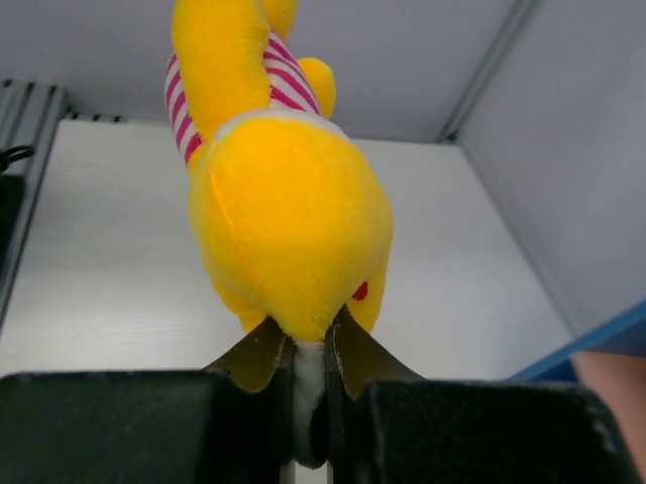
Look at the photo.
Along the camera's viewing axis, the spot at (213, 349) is forty-three centimetres out.
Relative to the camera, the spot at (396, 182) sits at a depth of sixty-eight centimetres.
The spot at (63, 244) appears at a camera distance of forty-six centimetres.
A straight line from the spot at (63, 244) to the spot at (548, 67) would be seventy-five centimetres long.
